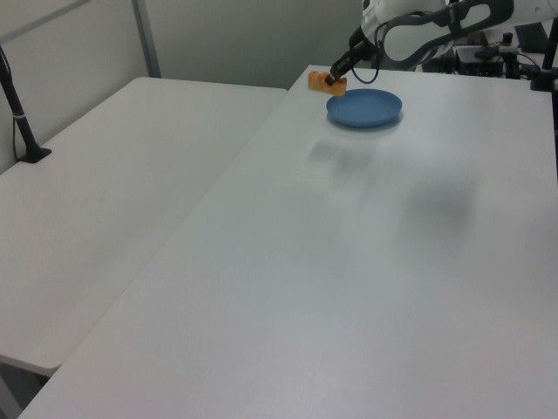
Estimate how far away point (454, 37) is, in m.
0.995
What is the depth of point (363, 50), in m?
1.220
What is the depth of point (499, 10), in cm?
93.8
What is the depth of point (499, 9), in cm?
93.7
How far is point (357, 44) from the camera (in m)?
1.221
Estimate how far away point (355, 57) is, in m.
1.241
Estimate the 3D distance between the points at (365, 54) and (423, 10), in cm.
16.8
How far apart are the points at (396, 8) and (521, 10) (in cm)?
26.5
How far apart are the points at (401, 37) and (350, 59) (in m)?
0.219
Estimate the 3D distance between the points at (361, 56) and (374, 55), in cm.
3.1
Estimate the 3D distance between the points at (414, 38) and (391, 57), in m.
0.060
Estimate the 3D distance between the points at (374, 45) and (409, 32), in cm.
19.0
